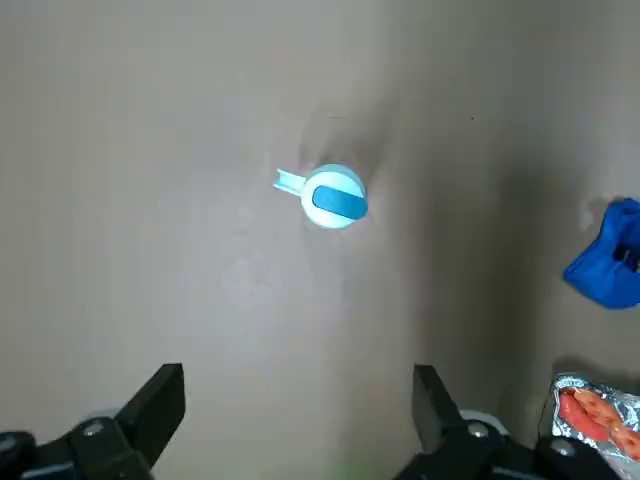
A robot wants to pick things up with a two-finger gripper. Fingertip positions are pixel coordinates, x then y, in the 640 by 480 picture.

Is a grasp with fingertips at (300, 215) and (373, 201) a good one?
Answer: Yes

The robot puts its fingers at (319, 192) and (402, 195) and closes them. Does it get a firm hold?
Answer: No

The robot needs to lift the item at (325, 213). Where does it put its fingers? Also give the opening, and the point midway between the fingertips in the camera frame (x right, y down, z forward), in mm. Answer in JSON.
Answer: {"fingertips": [[293, 191], [375, 197]], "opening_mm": 84, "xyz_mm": [13, -52, 395]}

